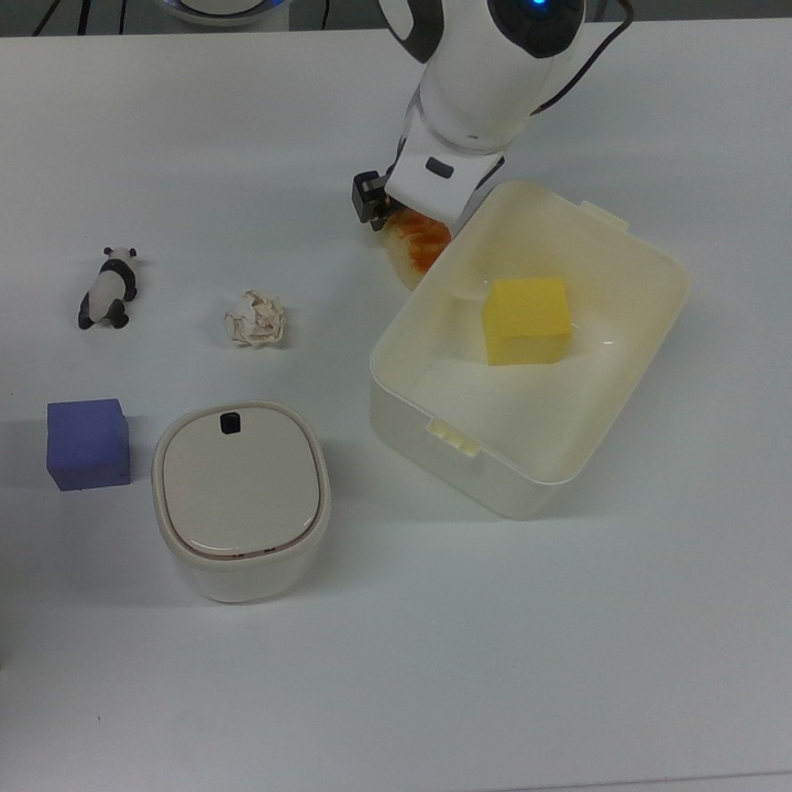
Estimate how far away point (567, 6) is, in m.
0.639
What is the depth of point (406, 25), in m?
0.700
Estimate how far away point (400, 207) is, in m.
0.902
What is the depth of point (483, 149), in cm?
75.1
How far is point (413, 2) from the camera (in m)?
0.684
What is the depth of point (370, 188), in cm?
86.6
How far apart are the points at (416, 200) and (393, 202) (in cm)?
14.3
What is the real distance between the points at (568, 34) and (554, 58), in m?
0.017
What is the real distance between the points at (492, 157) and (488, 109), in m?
0.073
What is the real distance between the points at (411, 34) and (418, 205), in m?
0.128
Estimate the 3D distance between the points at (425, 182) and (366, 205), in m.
0.126
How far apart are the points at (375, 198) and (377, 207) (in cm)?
4.9
